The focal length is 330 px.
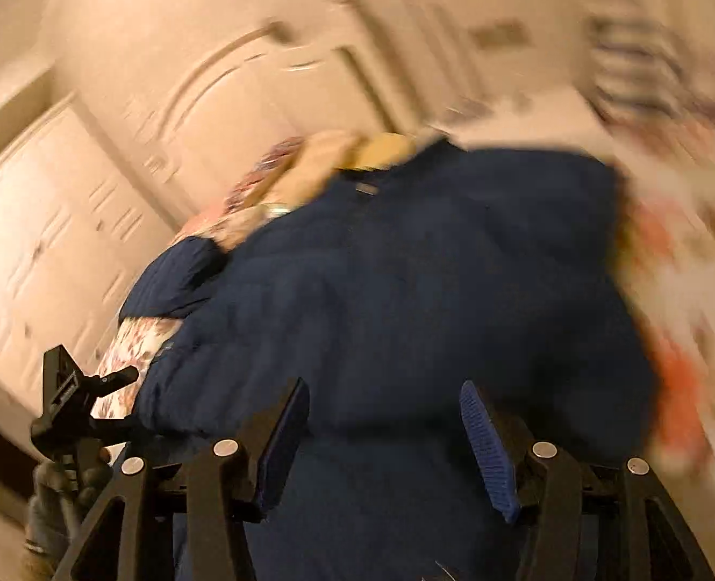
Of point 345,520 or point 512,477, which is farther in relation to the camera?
point 345,520

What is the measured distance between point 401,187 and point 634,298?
0.815ft

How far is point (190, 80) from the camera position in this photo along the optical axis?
3.686 feet

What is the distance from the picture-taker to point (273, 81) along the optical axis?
1045 millimetres

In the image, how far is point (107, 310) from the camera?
1709mm

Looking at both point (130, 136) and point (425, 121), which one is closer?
point (425, 121)

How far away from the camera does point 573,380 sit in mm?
128

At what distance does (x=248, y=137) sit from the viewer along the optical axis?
51.37 inches

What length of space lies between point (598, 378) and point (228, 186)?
1.77 meters

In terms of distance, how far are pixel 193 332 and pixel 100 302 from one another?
6.417ft

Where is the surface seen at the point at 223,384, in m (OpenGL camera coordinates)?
(-0.120, -0.081, -0.270)

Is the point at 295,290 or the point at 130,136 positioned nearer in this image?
the point at 295,290

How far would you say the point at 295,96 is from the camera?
3.512 ft

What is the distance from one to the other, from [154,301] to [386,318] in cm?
43.1

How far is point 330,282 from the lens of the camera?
0.28 meters

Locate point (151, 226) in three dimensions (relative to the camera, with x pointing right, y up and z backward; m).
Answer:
(-1.470, 0.463, -2.021)

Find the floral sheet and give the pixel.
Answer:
(714, 297)

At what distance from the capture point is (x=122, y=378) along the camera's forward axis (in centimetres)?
26.7
